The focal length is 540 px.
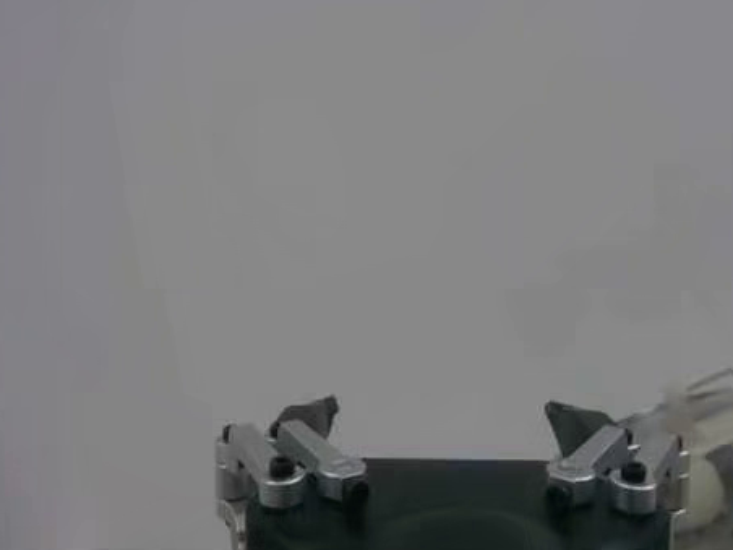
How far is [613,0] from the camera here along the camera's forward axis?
631 millimetres

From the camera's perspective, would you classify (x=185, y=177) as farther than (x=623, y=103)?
Yes

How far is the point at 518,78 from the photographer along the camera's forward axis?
643 millimetres

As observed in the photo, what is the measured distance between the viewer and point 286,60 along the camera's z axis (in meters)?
0.683

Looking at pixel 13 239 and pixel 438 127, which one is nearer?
pixel 438 127

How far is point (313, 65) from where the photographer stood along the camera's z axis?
2.226 ft

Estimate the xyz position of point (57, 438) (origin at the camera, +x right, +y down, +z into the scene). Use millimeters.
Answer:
(-376, 200, 690)

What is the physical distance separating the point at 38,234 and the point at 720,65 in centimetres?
86.8

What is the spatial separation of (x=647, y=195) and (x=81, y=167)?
703 millimetres

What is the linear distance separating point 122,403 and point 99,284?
0.148m

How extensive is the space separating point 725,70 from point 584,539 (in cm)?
67.9

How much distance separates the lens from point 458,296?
63.8 centimetres

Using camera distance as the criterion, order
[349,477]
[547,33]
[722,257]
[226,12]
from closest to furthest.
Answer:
[349,477]
[722,257]
[547,33]
[226,12]

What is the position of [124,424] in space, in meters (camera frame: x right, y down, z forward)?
(-0.293, 0.182, 0.681)

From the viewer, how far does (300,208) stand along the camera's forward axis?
0.670 m

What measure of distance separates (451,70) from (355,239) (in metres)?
0.241

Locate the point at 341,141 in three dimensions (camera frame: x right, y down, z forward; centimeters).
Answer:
(-2.9, -16.4, 66.8)

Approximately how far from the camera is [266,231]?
0.673 m

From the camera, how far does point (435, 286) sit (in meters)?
0.642

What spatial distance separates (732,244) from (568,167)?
0.706 ft

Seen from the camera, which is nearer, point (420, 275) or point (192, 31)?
point (420, 275)

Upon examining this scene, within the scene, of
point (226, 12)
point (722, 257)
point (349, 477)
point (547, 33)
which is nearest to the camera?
point (349, 477)

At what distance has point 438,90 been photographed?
0.656 metres
